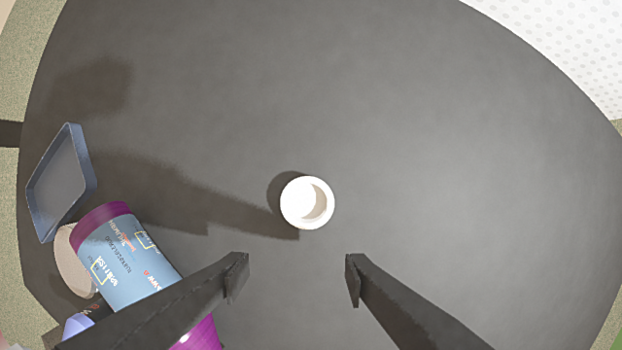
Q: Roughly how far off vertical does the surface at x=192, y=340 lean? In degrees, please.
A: approximately 33 deg
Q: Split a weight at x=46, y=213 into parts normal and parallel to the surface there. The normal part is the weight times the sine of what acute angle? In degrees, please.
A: approximately 90 deg
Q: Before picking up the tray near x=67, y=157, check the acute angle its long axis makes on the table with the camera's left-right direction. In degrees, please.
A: approximately 30 deg
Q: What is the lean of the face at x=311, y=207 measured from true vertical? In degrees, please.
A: approximately 90 deg
